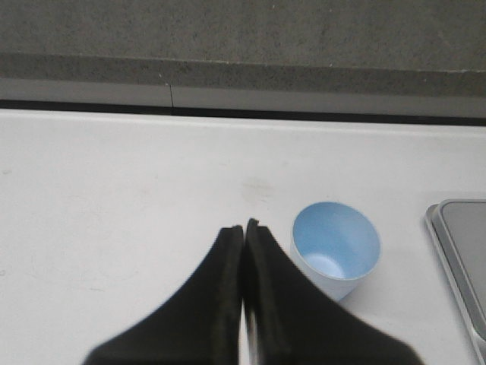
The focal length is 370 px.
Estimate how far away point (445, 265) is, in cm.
37.3
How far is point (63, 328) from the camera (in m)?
0.339
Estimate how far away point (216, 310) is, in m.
0.072
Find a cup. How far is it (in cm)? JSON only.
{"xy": [335, 250], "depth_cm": 38.0}
